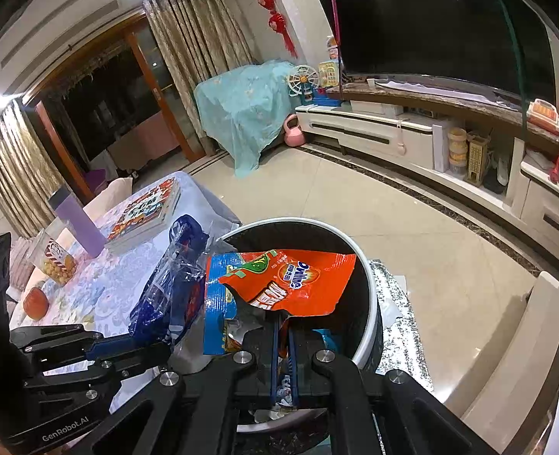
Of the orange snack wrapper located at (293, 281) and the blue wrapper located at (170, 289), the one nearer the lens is the orange snack wrapper.
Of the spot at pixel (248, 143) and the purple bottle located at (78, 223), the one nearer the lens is the purple bottle located at (78, 223).
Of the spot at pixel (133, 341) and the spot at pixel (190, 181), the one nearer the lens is the spot at pixel (133, 341).
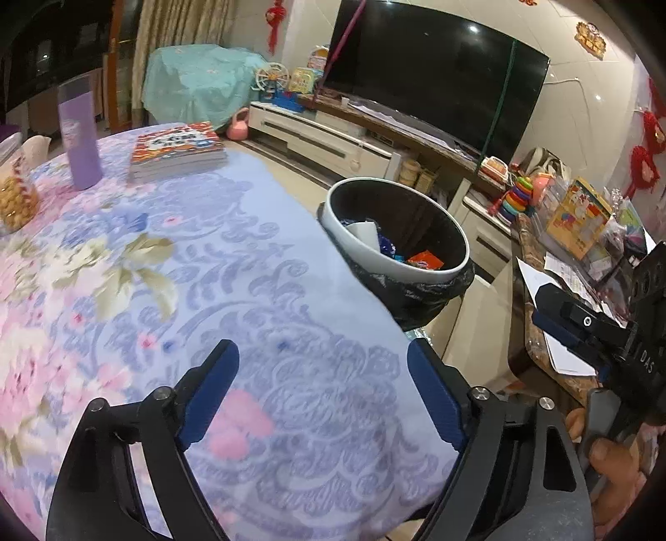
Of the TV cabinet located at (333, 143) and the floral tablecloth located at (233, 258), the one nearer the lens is the floral tablecloth.
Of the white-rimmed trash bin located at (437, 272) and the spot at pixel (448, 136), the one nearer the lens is the white-rimmed trash bin located at (437, 272).
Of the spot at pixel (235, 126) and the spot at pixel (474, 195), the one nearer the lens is the spot at pixel (474, 195).
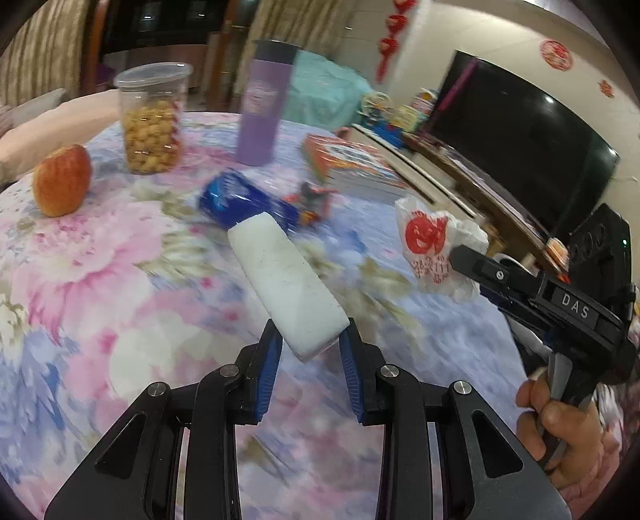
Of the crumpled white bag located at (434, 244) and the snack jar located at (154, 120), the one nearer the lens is the crumpled white bag.
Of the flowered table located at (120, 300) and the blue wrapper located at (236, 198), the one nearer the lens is the flowered table.
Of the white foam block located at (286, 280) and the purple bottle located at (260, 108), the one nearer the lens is the white foam block.
